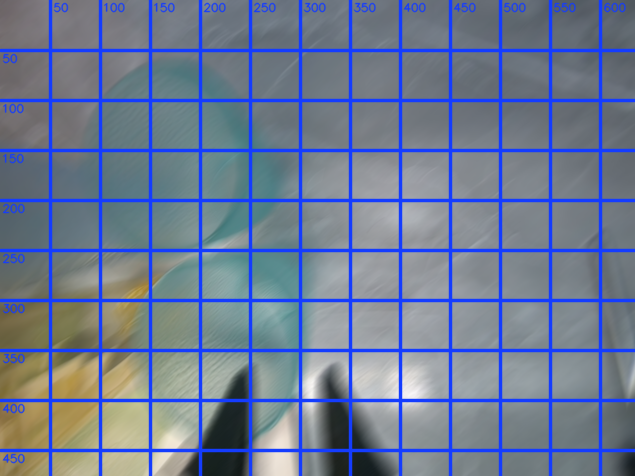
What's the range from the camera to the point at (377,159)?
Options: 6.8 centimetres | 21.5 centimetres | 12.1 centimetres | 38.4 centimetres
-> 21.5 centimetres
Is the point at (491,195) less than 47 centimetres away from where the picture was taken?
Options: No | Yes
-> Yes
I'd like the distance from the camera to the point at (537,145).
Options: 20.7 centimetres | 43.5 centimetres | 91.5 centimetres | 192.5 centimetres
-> 20.7 centimetres
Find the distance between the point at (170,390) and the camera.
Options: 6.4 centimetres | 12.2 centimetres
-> 12.2 centimetres
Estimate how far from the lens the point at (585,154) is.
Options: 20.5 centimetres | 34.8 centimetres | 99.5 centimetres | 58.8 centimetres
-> 20.5 centimetres
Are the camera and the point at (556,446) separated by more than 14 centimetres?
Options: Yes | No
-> Yes
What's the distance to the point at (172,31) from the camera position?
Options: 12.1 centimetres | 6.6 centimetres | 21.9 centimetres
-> 21.9 centimetres
